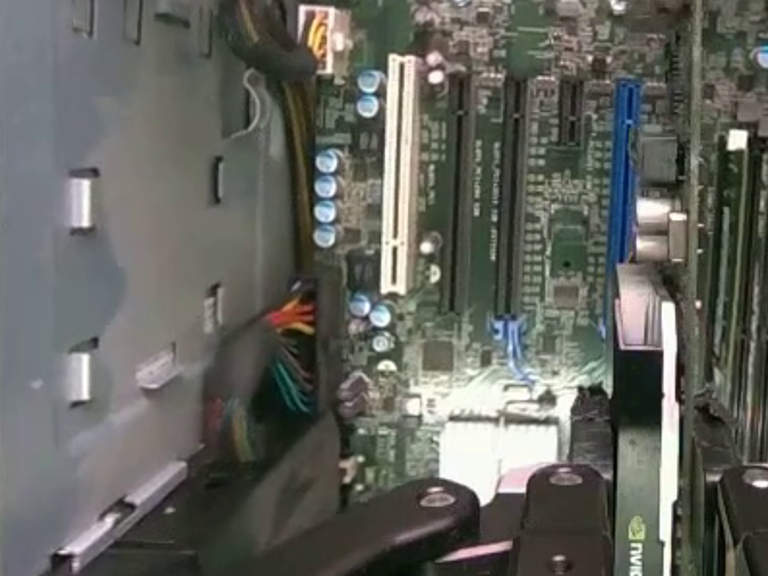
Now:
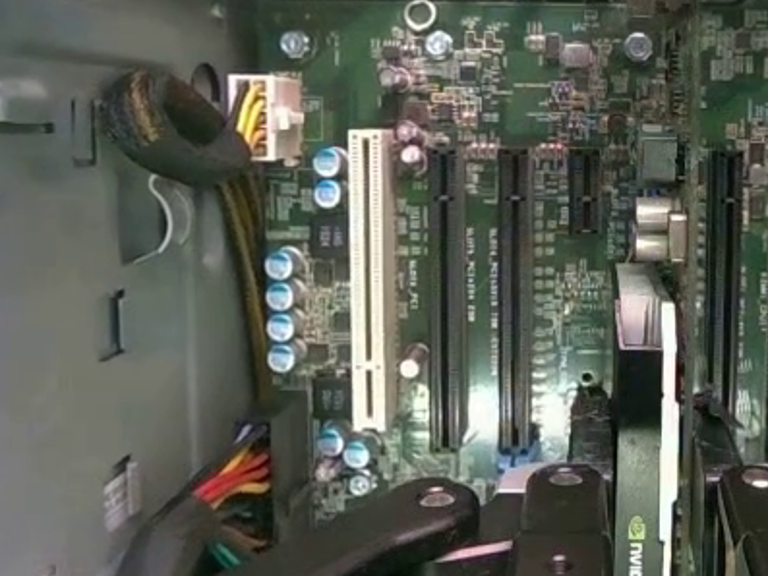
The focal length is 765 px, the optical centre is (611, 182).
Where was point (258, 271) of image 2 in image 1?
[309, 165]
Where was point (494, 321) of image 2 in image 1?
[494, 216]
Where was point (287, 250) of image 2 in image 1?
[332, 151]
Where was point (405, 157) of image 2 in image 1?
[431, 79]
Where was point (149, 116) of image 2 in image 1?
[253, 24]
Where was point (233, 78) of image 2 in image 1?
[302, 7]
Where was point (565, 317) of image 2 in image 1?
[551, 215]
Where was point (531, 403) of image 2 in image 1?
[521, 281]
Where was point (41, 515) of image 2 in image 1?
[170, 302]
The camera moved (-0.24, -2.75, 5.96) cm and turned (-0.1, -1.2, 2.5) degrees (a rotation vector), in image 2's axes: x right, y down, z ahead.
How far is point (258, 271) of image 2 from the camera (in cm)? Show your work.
In image 1: (309, 165)
Lens distortion: small
Without the rotation = (309, 165) rotated by (0.1, 1.2, -2.5) degrees = (327, 177)
Shift in y = 177 - 271 = -94 px
Pixels from centre = 177 - 182 = -5 px
Depth = (focal length * move down - pixels from centre * move ahead) / shift = (765 * (-2.75) - (-5) * 5.96) / (-94) = (-2103.75 - (-29.8)) / (-94) = -2073.95 / (-94) = 22.1 cm
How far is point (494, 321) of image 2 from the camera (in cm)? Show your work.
In image 1: (494, 216)
Lens distortion: small
Without the rotation = (494, 216) rotated by (0.1, 1.2, -2.5) degrees = (512, 219)
Shift in y = 219 - 321 = -102 px
Pixels from centre = 219 - 182 = 37 px
Depth = (focal length * move down - pixels from centre * move ahead) / shift = (765 * (-2.75) - 37 * 5.96) / (-102) = (-2103.75 - 220.52) / (-102) = -2324.27 / (-102) = 22.8 cm
